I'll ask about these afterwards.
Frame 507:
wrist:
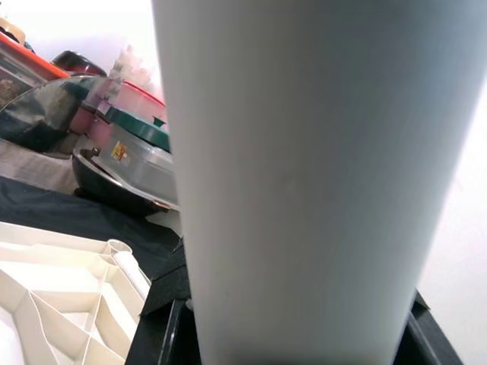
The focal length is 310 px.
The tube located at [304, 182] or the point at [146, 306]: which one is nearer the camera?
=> tube located at [304, 182]
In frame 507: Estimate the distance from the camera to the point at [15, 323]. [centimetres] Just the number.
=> 36.6
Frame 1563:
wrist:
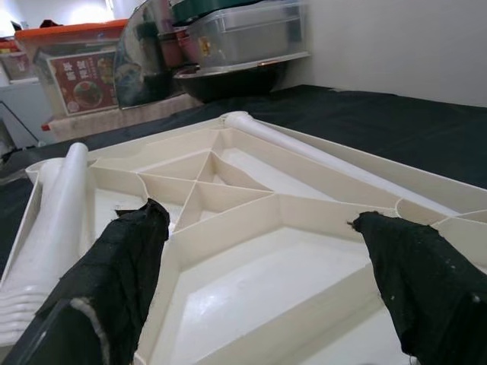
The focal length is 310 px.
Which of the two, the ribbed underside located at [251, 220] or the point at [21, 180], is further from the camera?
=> point at [21, 180]
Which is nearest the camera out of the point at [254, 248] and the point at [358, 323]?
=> point at [358, 323]
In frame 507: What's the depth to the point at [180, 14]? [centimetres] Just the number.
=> 4.6
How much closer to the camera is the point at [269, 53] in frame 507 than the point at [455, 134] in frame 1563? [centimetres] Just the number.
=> 41.1
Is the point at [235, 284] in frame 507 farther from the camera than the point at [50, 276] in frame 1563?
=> nope
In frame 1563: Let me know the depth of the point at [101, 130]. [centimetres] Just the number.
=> 109.9
